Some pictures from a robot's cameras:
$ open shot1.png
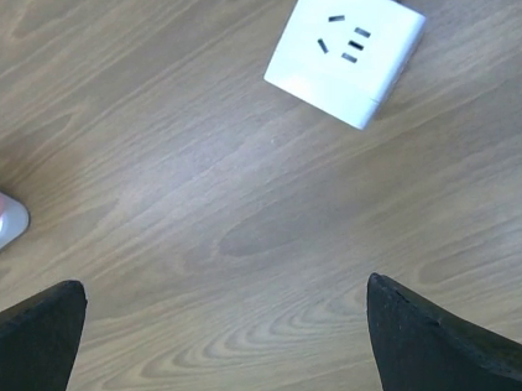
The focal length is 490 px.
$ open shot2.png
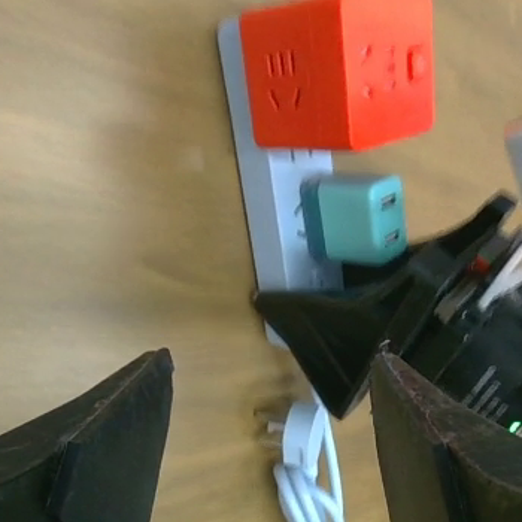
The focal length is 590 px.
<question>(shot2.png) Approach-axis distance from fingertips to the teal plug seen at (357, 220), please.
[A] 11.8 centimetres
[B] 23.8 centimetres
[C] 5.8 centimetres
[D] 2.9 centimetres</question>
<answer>A</answer>
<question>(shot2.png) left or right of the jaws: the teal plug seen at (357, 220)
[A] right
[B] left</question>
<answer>A</answer>
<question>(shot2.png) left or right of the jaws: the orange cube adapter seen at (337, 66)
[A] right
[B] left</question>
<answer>A</answer>
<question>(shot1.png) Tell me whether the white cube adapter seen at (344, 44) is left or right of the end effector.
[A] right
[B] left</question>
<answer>A</answer>
